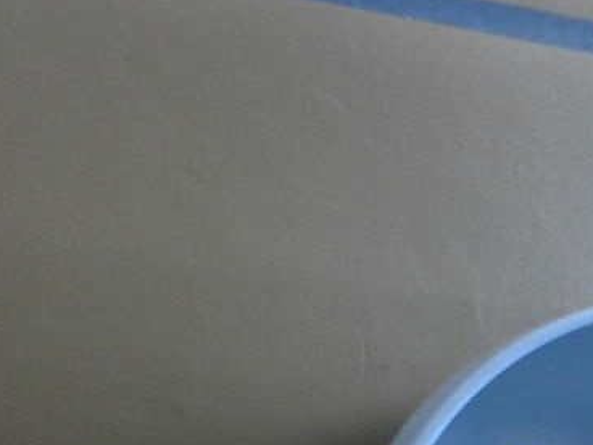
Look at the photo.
How far from the camera would you say the surface at (115,376) is? Report lengths in cm. Answer in JSON. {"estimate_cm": 18.9}
In the actual world, the surface at (266,270) is how far from the surface at (461,163)? Report lengths in cm. Answer in JSON. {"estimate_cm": 6.4}
How far apart are the surface at (115,376) and the surface at (110,194) in real space, point to point? Report lengths in cm. Answer in JSON. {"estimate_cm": 4.8}
If I'm looking through this camera, how far away is the surface at (110,194)? Report lengths in cm. Answer in JSON. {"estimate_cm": 19.5}
Is the surface at (353,379) out past 12 centimetres from the camera? Answer in JSON. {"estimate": true}
the depth at the surface at (503,92)? Report lengths in cm. Answer in JSON. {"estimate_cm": 22.3}
What's the camera's distance to the surface at (266,270)? Report lengths in cm. Answer in JSON. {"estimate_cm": 20.1}
